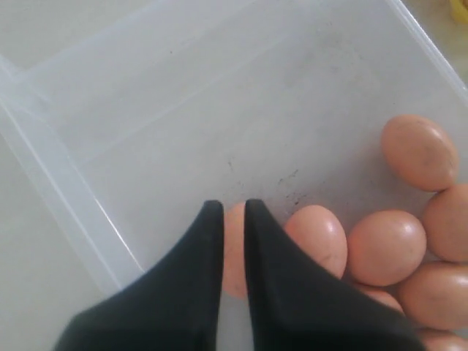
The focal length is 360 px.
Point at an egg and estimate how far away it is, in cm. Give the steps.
Pixel: (315, 234)
Edge pixels: (297, 211), (346, 260)
Apparent size = √((346 - 297)² + (260 - 211)²) = 69 px
Actual size ≈ 4.1 cm
Depth = focal length × actual size / apparent size = 360 × 4.1 / 69 = 21.4 cm
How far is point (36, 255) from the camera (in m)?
0.255
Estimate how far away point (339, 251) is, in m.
0.216
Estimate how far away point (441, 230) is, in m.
0.222
